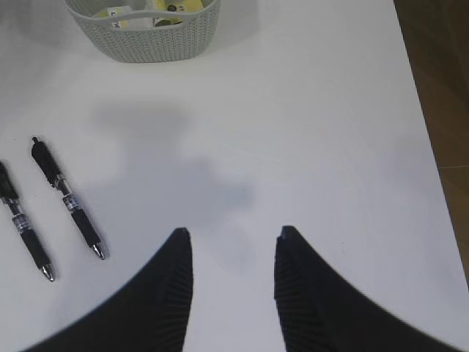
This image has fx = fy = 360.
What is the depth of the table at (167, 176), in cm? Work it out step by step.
True span ≈ 44.8 cm
Edges: (12, 176), (438, 176)
Apparent span = 438 - 12 = 426 px
Depth = focal length · true span / apparent span = 360 · 44.8 / 426 = 37.9 cm
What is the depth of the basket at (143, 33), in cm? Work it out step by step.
True span ≈ 13.1 cm
Edges: (83, 31), (215, 31)
Apparent span = 215 - 83 = 132 px
Depth = focal length · true span / apparent span = 360 · 13.1 / 132 = 35.7 cm
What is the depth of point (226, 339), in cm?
33.4
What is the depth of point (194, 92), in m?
0.408
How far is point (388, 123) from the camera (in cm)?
40.9
